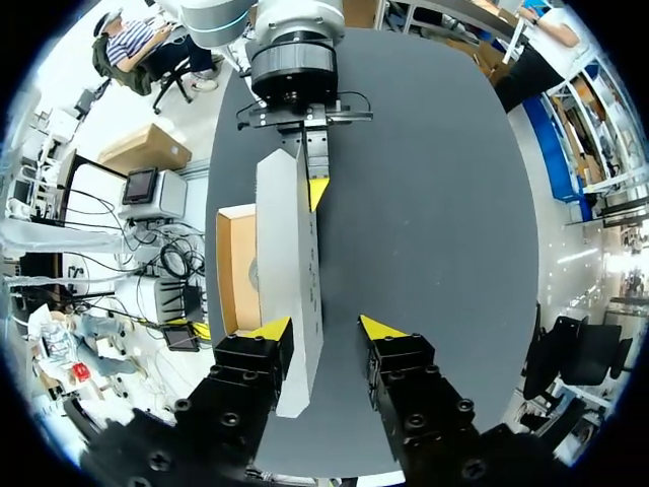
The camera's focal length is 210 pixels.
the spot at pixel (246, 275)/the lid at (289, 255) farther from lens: the spot at pixel (246, 275)
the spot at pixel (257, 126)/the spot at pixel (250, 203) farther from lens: the spot at pixel (250, 203)
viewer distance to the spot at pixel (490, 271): 31.3 centimeters
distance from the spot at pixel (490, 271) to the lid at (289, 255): 37.3 centimeters
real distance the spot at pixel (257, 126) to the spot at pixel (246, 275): 22.5 centimeters
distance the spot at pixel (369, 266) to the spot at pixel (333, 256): 5.7 centimeters
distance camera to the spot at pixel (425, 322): 31.0 centimeters
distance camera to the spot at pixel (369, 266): 31.8 centimeters
